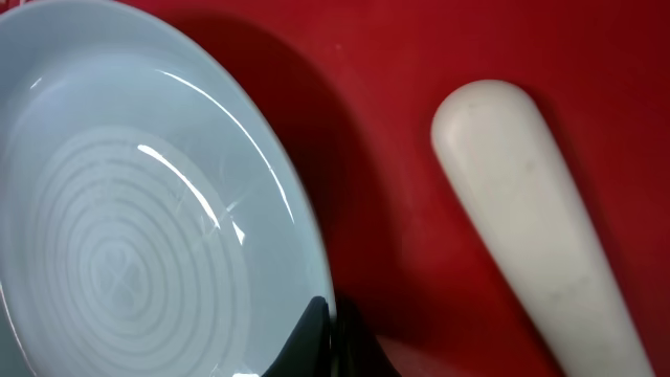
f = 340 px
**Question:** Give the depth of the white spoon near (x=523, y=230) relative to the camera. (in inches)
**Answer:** 2.9 inches.

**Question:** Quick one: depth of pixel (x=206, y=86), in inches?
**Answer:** 4.3 inches.

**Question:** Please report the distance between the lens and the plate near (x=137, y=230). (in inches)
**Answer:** 4.9 inches.

